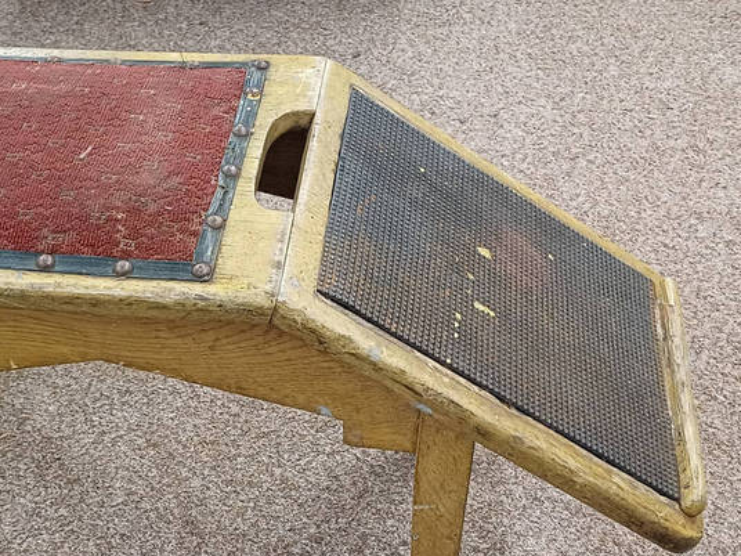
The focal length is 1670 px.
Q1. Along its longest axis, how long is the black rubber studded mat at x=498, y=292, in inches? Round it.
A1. about 11 inches

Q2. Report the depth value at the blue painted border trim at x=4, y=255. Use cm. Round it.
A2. about 94 centimetres

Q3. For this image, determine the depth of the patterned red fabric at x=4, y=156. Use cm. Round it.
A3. about 100 centimetres

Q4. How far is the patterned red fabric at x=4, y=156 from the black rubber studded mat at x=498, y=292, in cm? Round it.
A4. about 31 centimetres

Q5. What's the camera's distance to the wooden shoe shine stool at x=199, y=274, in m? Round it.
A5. about 0.92 metres

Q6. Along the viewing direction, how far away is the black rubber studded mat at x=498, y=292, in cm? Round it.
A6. about 100 centimetres

